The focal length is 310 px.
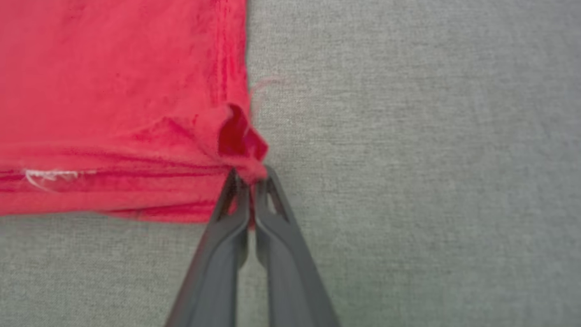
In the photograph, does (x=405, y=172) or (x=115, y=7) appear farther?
(x=115, y=7)

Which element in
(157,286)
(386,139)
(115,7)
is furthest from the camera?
(115,7)

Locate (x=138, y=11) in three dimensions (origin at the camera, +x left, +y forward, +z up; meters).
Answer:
(0.090, 0.174, 0.091)

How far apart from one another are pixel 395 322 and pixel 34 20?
0.258 m

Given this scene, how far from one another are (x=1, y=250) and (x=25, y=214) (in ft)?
0.068

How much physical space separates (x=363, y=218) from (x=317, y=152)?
0.117 ft

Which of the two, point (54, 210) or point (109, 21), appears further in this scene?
point (109, 21)

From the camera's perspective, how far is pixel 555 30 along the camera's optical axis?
17.6 cm

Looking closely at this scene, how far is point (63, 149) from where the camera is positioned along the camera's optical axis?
0.142 metres

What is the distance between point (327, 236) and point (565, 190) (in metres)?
0.105

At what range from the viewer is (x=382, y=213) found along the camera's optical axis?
0.143m

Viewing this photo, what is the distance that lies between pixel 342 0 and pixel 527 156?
0.121 m

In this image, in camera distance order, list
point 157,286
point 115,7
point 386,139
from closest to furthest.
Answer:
point 157,286
point 386,139
point 115,7

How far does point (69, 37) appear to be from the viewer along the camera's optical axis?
168 millimetres

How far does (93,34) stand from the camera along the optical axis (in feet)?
0.553

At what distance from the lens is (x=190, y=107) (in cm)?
15.5

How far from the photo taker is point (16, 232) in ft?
0.453

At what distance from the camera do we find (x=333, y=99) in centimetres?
15.9

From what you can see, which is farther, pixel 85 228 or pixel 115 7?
pixel 115 7

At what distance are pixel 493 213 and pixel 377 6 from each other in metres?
0.121

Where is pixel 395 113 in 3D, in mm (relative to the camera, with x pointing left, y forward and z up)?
(-50, 157, 24)

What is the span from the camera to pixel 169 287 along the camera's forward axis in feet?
0.433

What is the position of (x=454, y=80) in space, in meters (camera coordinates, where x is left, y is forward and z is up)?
(-0.080, 0.163, 0.041)
